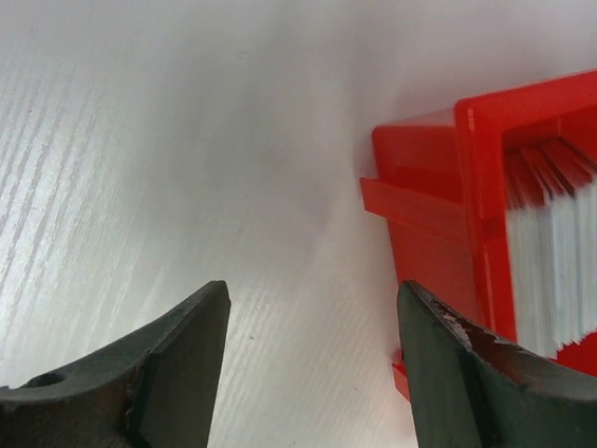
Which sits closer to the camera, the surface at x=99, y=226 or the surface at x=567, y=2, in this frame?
surface at x=99, y=226
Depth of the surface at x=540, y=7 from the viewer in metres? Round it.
0.20
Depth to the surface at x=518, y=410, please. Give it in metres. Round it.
0.06
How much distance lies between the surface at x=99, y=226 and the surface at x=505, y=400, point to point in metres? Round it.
0.15
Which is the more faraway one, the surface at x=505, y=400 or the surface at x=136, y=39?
surface at x=136, y=39
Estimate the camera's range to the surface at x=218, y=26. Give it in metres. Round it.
0.17
